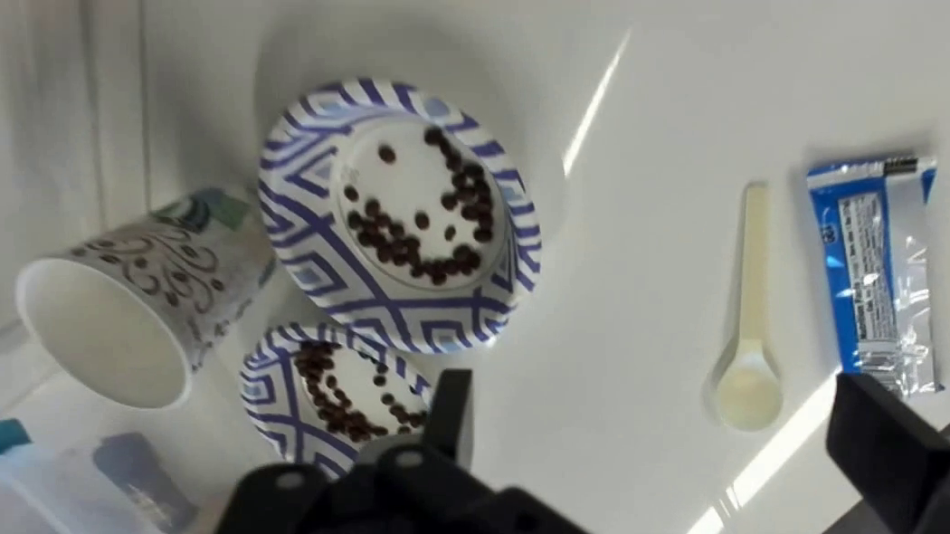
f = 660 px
(1) how wide the blue-and-white patterned bowl at (428, 319) is? Roughly is fine. Reply in plain English.
Solution: About 6 inches across.
